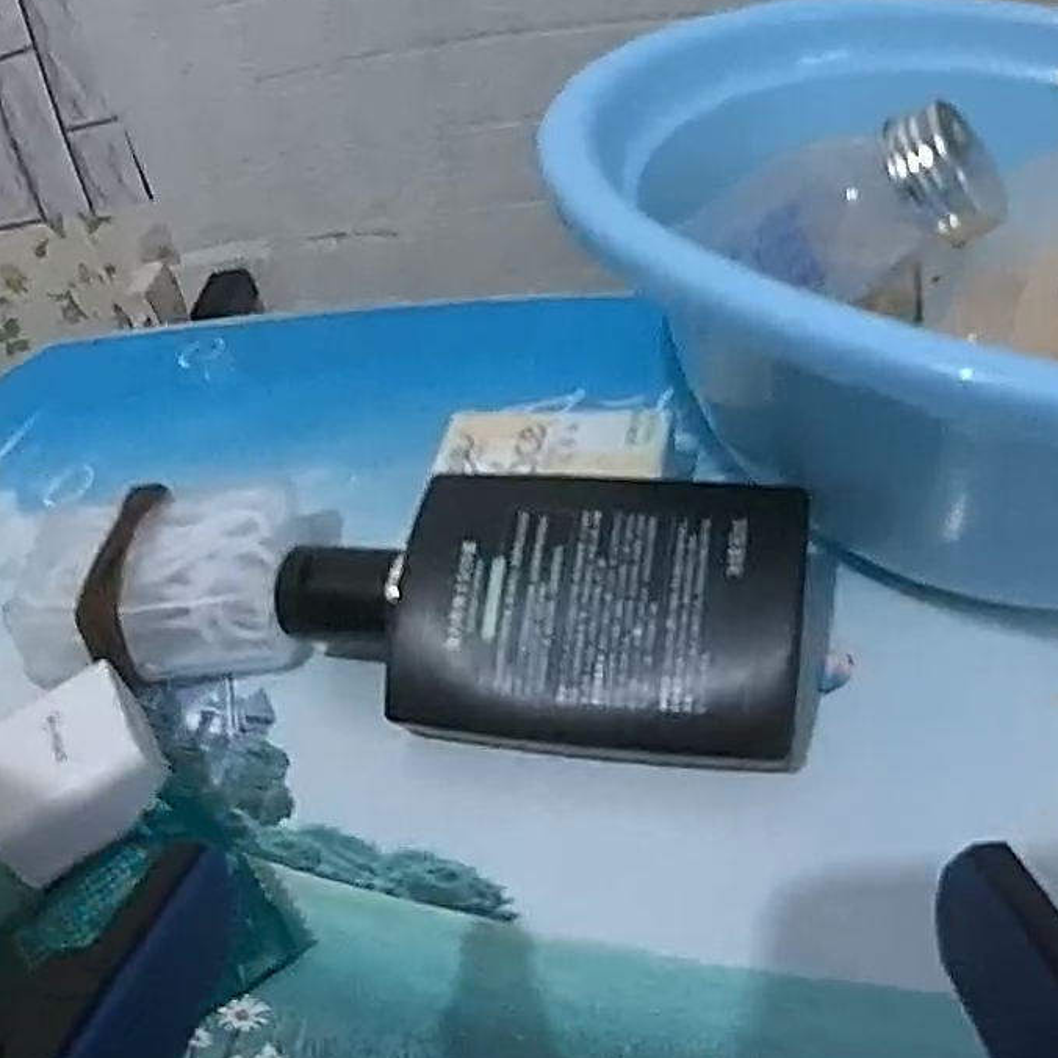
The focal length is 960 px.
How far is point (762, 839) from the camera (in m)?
0.19
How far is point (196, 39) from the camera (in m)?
0.67
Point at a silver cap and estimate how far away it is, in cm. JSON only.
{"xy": [942, 165], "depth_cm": 17.5}
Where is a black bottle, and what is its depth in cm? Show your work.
Pixel: (551, 609)
Endpoints: (532, 747), (547, 476)
Span in the image = √((547 - 532)² + (747 - 476)²) = 271 px
True span ≈ 6.0 cm
Distance from the camera = focal length · true span / span in the image = 960 · 6.0 / 271 = 21.3 cm
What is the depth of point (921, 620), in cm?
22.1
